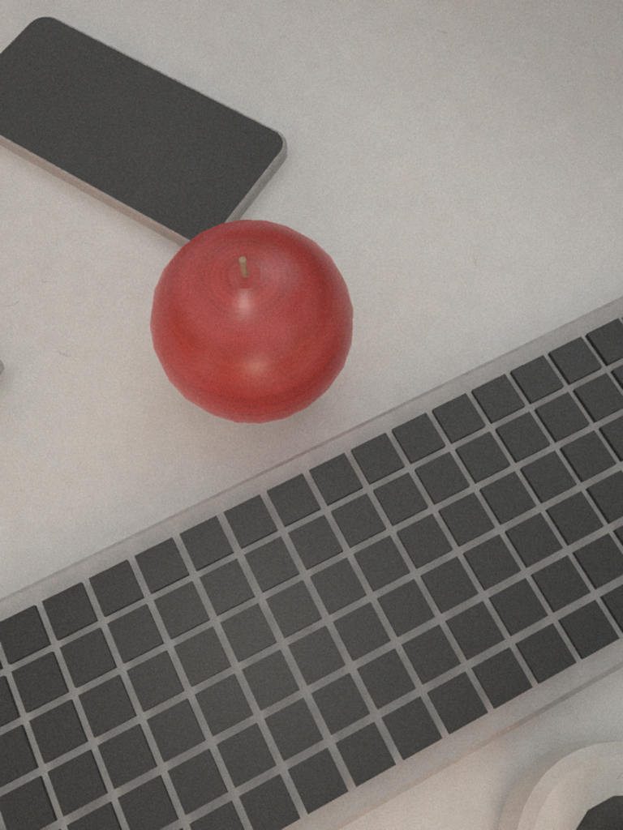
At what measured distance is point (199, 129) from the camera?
0.397 m

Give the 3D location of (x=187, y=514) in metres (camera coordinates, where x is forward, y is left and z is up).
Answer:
(0.323, 0.049, -0.040)

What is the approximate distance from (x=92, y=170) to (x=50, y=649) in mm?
222

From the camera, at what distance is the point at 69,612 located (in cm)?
30.7

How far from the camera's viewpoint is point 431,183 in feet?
1.295

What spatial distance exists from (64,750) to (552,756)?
17.3cm

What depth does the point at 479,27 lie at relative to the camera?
16.91 inches

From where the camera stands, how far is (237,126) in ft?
1.305

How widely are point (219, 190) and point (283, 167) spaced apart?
0.120 feet

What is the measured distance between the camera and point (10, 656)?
30.1 centimetres

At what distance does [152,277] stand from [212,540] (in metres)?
0.133

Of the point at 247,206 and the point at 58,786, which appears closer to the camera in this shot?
the point at 58,786

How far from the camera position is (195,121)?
399 mm

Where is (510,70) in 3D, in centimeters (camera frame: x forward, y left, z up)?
(41.9, -10.3, 17.8)

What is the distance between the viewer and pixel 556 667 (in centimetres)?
29.8

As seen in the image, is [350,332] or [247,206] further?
[247,206]
